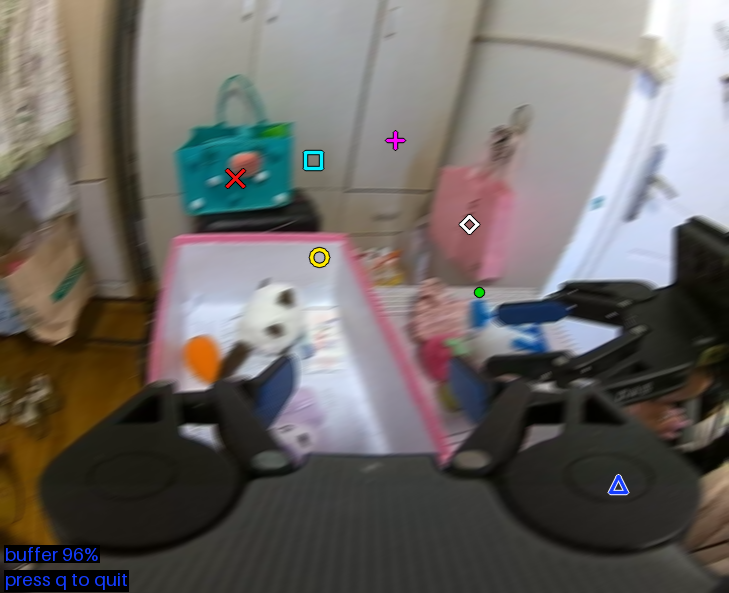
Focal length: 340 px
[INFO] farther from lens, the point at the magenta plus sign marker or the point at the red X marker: The point at the magenta plus sign marker.
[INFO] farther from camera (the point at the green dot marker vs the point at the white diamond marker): The point at the white diamond marker.
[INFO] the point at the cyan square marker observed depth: 1.038 m.
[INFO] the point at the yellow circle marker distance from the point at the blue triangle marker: 0.394 m.
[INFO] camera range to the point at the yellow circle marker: 0.415 m.
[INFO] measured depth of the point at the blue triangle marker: 0.041 m.
